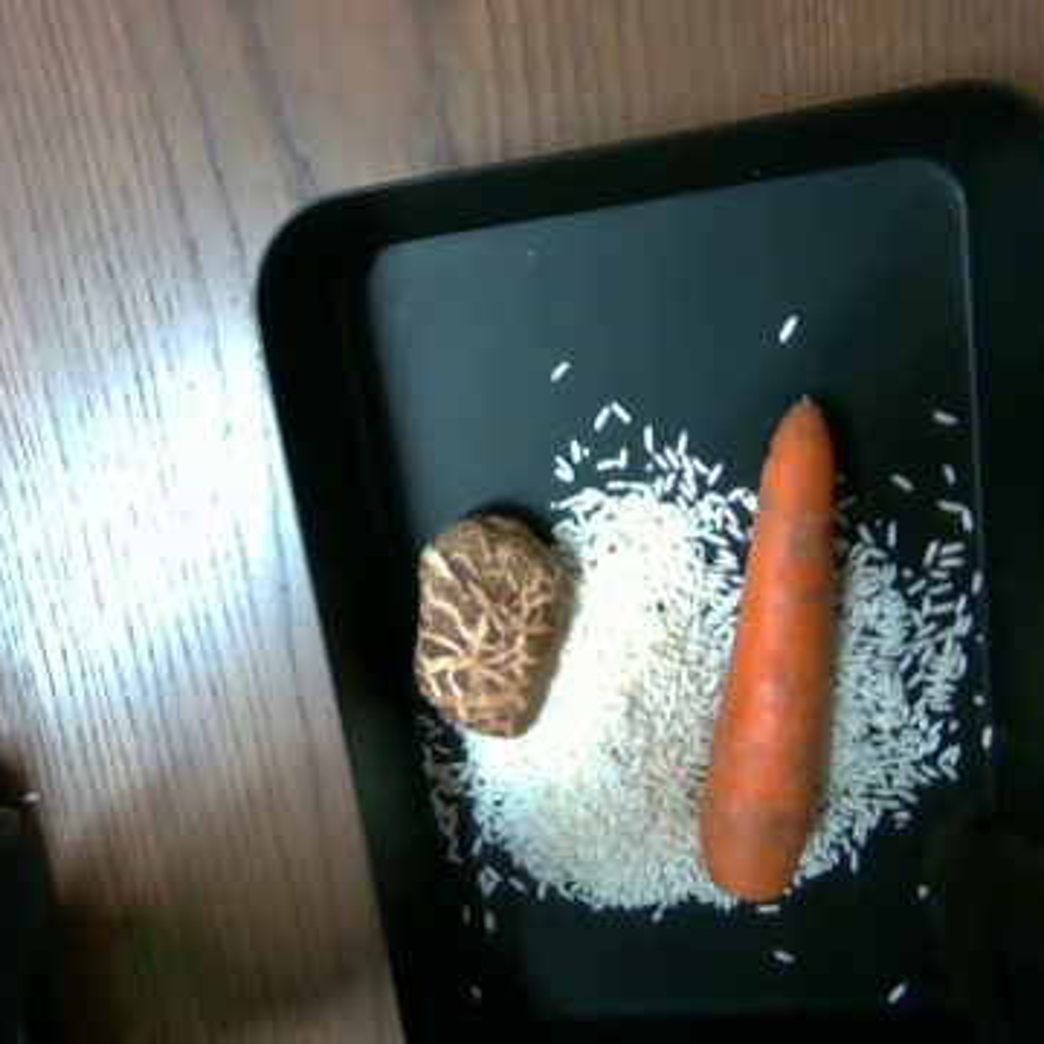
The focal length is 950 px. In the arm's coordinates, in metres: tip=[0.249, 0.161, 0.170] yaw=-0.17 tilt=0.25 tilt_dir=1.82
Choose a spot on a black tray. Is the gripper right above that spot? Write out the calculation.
Black tray: pixel (871, 218)
Going straight down, the gripper lands at: (552, 505)
Error right in the picture ~ 0.079 m
Error up in the picture ~ 0.077 m
Picture right, in the arm's axes = (cos(yaw), sin(yaw)) = (cos(-0.17), sin(-0.17)) = (0.986, -0.169)
Picture up, in the arm's axes = (-sin(yaw), cos(yaw)) = (0.169, 0.986)
Move = error right * picture right + error up * picture up = 0.079 * (0.986, -0.169) + 0.077 * (0.169, 0.986) = (0.091, 0.063) m
New position = tip + move = (0.249, 0.161) + (0.091, 0.063) = (0.340, 0.224) m
Distance to move = sqrt(0.091**2 + 0.063**2) = 0.111 m
Lined up (within 0.02 m)? 0.111 >= 0.02, so no
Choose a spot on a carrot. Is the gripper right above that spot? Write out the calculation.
Carrot: pixel (775, 706)
Going straight down, the gripper lands at: (552, 505)
Error right in the picture ~ 0.061 m
Error up in the picture ~ -0.048 m
Picture right, in the arm's axes = (cos(yaw), sin(yaw)) = (cos(-0.17), sin(-0.17)) = (0.986, -0.169)
Picture up, in the arm's axes = (-sin(yaw), cos(yaw)) = (0.169, 0.986)
Move = error right * picture right + error up * picture up = 0.061 * (0.986, -0.169) + (-0.048) * (0.169, 0.986) = (0.052, -0.058) m
New position = tip + move = (0.249, 0.161) + (0.052, -0.058) = (0.301, 0.103) m
Distance to move = sqrt(0.052**2 + (-0.058)**2) = 0.078 m
Lined up (within 0.02 m)? 0.078 >= 0.02, so no
